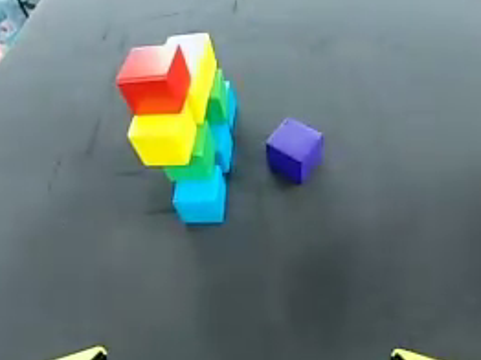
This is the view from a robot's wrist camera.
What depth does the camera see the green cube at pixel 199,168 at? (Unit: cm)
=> It's about 25 cm away.
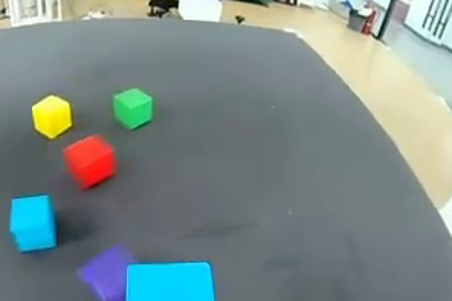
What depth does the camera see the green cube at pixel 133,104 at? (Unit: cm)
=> It's about 33 cm away.
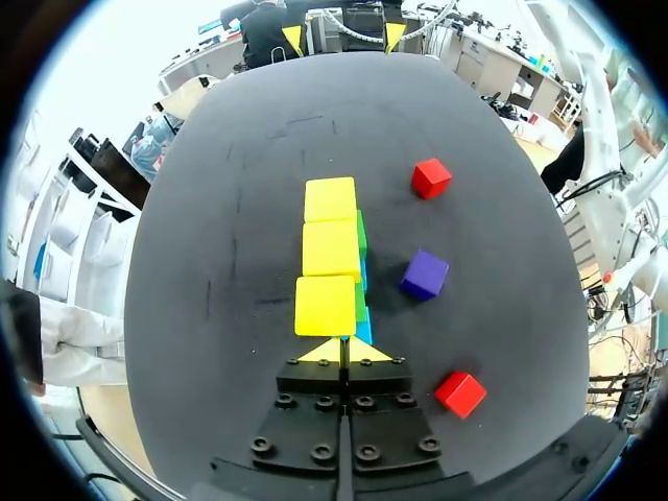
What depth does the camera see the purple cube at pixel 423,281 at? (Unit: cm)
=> It's about 17 cm away.
